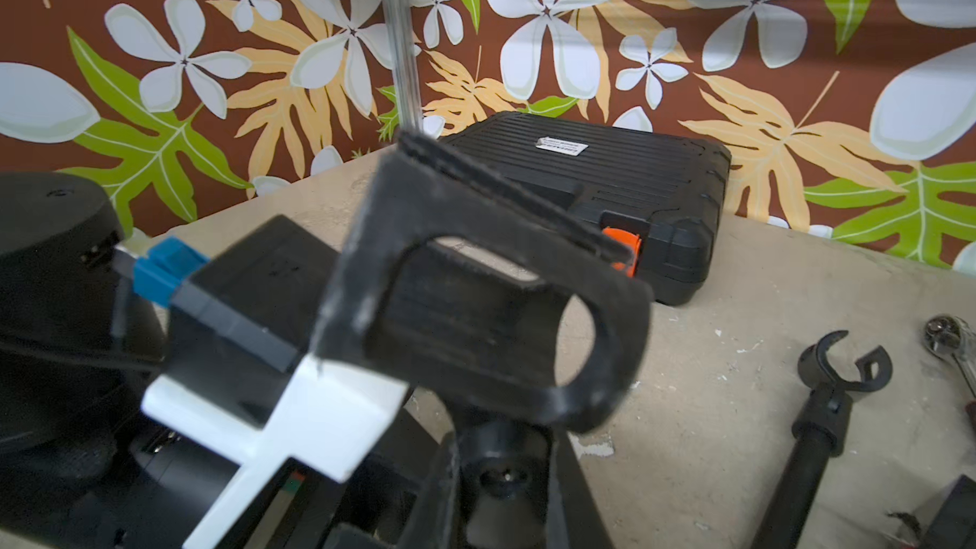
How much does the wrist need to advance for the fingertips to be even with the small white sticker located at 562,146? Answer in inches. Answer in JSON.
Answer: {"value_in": 16.7}
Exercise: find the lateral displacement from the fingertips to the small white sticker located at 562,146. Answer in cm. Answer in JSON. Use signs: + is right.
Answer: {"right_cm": 8.5}
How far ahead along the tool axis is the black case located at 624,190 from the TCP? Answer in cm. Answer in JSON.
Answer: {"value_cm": 29.3}
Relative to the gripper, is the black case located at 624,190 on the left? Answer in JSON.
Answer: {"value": false}
